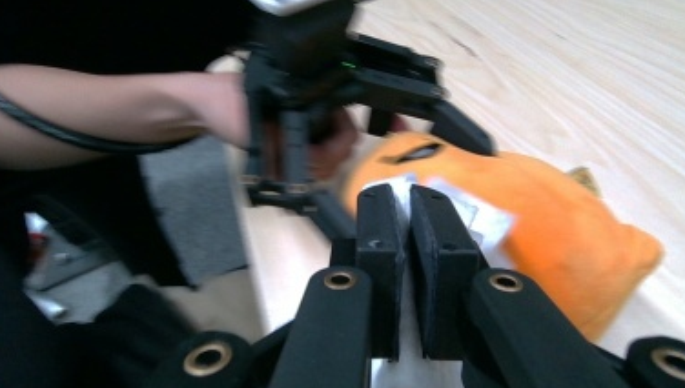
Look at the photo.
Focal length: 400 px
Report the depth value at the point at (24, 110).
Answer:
0.284 m
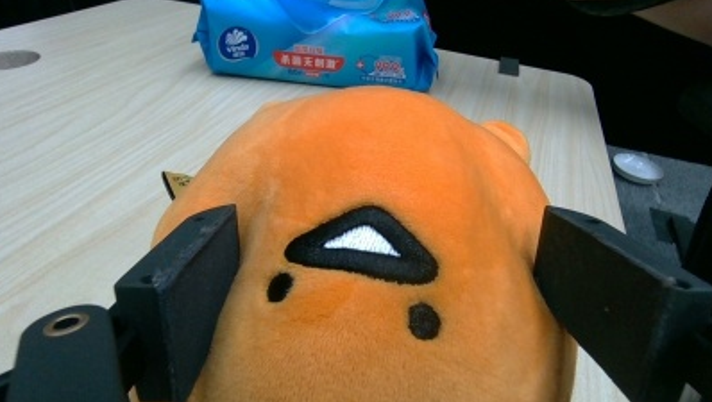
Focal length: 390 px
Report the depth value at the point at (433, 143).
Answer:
0.091 m
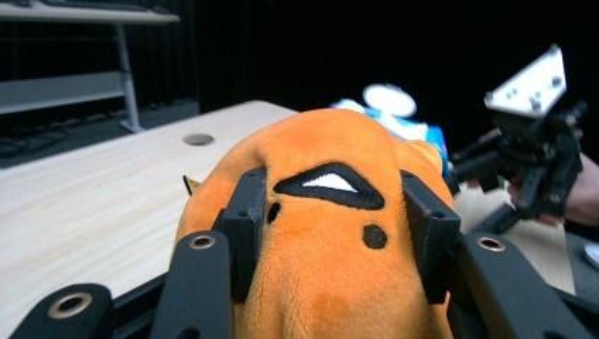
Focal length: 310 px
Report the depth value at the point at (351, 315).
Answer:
0.068 m
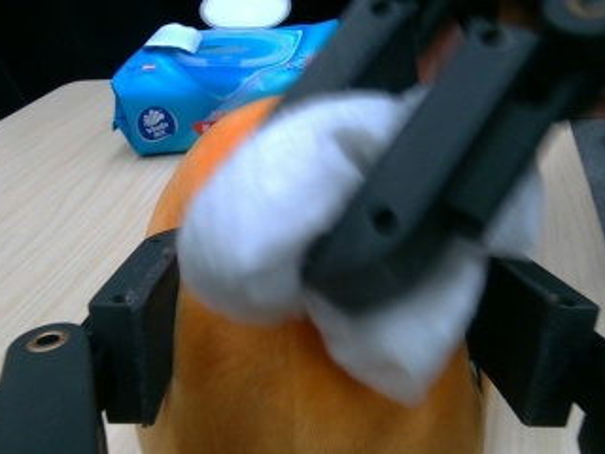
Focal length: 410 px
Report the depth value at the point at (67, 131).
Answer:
0.428 m
